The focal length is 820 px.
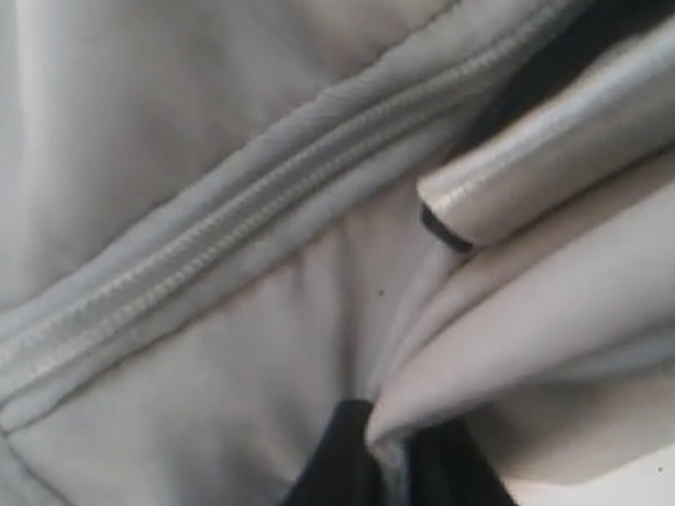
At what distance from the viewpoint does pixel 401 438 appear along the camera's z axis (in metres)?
0.107

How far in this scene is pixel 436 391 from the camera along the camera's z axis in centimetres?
11.5

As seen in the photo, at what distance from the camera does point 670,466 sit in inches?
9.78

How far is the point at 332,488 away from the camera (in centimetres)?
9.4

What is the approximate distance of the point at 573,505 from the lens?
0.262 metres
